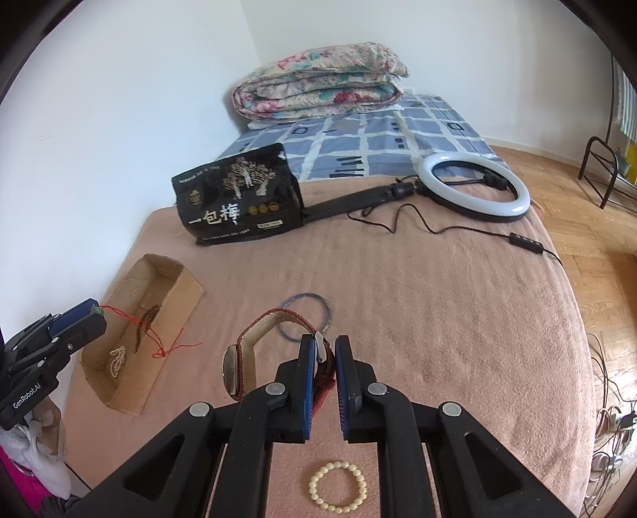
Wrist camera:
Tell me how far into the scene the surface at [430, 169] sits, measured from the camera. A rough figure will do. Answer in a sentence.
The surface at [430, 169] sits about 427 mm away.

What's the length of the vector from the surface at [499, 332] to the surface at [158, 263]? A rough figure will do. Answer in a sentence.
The distance is about 559 mm.

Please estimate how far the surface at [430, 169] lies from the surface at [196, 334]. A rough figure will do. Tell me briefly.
519 mm

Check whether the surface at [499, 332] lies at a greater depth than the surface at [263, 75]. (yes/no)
No

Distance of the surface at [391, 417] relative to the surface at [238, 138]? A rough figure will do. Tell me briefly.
Straight line: 1236 mm.

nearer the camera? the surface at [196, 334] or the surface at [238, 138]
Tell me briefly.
The surface at [196, 334], I think.

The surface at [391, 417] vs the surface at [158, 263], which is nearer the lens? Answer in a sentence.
The surface at [391, 417] is closer to the camera.

